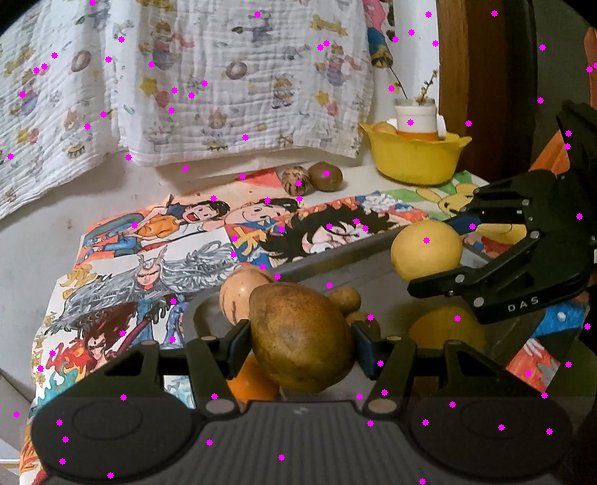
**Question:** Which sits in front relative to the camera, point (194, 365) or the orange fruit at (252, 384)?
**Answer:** That's point (194, 365).

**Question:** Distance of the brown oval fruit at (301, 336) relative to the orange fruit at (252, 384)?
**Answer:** They're about 2.2 inches apart.

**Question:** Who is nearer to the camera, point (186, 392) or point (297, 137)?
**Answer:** Point (186, 392), I think.

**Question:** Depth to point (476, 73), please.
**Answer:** I'd say 15.9 inches.

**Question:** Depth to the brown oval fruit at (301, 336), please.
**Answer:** 4.8 inches from the camera.

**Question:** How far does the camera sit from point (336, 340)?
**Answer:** Roughly 5.0 inches.

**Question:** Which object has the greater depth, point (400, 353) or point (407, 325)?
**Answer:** That's point (407, 325).

